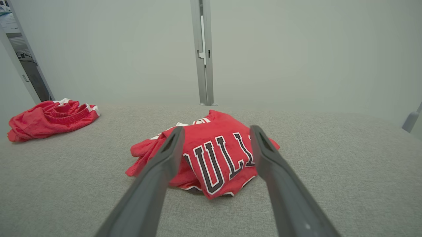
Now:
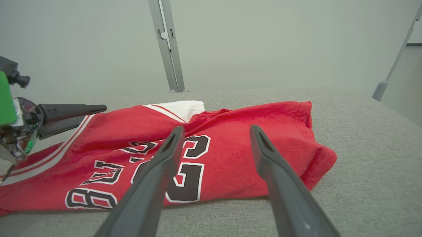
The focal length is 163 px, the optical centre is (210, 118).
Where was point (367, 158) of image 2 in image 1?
[390, 179]
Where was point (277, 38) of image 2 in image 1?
[306, 64]
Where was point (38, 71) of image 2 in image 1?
[89, 76]
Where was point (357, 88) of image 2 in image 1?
[387, 117]
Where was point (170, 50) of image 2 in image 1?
[205, 66]
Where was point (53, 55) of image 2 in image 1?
[105, 64]
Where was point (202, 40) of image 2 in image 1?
[235, 61]
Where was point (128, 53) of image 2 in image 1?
[168, 67]
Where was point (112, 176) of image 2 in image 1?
hidden
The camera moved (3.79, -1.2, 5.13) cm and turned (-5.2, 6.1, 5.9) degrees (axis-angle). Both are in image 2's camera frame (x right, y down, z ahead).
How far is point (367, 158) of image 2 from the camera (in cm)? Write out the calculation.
Match in image 1: (390, 179)
Lens distortion: too large to triangulate
Depth ≈ 21.9 cm
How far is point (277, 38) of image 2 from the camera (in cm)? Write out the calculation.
Match in image 1: (306, 64)
Lens distortion: small
Without the rotation = (306, 64) rotated by (5.2, -6.1, -5.9) degrees = (280, 42)
Parallax in y = 42 − 38 = 4 px, too small to triangulate
Depth ≈ 64.6 cm
